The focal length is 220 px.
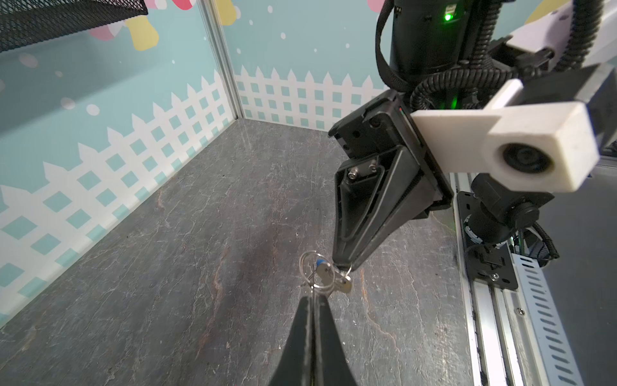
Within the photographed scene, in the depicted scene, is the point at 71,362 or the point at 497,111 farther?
the point at 71,362

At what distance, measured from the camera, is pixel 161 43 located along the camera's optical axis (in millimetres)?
542

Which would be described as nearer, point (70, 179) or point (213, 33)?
point (70, 179)

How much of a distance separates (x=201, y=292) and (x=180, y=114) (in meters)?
0.49

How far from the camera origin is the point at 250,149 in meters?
0.66

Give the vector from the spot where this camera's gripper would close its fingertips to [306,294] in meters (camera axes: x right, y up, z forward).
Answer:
(-0.010, -0.118, 0.268)

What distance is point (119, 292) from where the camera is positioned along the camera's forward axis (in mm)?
383

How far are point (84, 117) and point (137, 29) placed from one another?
22.0cm

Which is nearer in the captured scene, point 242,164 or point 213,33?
point 242,164

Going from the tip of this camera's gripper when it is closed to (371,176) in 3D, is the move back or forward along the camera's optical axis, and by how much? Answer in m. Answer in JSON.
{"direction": "forward", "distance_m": 0.063}

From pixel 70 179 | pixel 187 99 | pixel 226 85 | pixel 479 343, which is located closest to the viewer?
pixel 479 343

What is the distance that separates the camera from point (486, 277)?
1.181ft

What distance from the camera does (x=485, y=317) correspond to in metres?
0.33

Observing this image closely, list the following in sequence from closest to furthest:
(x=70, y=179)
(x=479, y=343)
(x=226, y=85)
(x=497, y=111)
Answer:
(x=497, y=111), (x=479, y=343), (x=70, y=179), (x=226, y=85)

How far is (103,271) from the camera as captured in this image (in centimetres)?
41.1

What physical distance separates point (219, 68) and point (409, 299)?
80.9 centimetres

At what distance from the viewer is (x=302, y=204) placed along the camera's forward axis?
0.50 metres

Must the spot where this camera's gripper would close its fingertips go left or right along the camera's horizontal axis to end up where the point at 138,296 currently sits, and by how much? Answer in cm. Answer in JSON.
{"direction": "left", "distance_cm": 30.4}

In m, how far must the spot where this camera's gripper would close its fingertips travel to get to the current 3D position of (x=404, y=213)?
0.09

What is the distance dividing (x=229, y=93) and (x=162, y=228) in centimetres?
50.7

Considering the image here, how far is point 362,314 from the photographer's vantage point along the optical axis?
0.34 m

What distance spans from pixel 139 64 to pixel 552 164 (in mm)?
710

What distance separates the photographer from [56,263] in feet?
1.43

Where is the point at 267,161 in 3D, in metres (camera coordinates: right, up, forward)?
(-0.130, 0.067, 0.618)

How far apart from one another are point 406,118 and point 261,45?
663 mm

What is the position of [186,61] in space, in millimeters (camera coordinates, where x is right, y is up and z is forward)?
(-360, 332, 615)

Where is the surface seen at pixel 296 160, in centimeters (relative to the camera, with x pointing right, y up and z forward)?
(-4.6, 7.0, 61.4)
